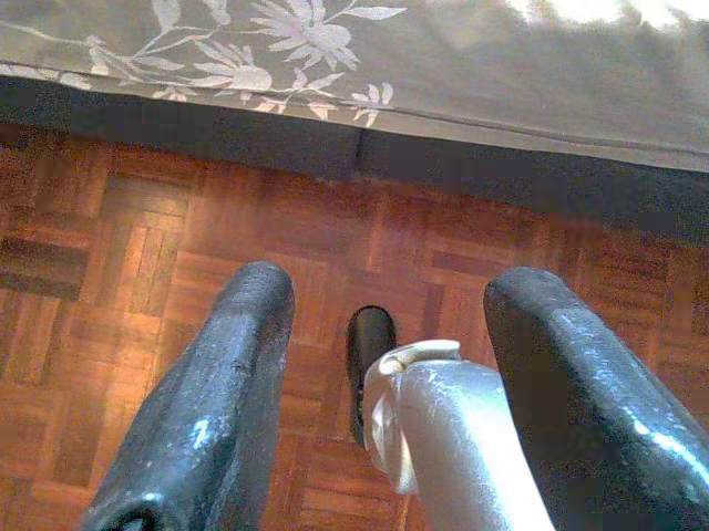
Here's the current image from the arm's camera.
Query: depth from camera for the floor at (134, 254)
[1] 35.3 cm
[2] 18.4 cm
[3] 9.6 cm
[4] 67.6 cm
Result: [4] 67.6 cm
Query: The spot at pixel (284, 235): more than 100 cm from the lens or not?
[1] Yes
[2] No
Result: [2] No
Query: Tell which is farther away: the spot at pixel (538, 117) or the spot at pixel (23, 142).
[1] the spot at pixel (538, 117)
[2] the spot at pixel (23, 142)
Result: [2] the spot at pixel (23, 142)
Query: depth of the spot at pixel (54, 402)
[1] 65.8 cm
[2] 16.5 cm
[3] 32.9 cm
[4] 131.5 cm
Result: [1] 65.8 cm
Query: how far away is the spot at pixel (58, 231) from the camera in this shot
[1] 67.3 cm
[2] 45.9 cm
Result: [1] 67.3 cm
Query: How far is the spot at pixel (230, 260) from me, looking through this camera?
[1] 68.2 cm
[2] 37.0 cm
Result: [1] 68.2 cm
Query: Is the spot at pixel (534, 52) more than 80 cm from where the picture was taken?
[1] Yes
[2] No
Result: [2] No
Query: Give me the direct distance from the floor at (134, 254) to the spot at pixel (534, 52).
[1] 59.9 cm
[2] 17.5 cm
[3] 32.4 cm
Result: [1] 59.9 cm
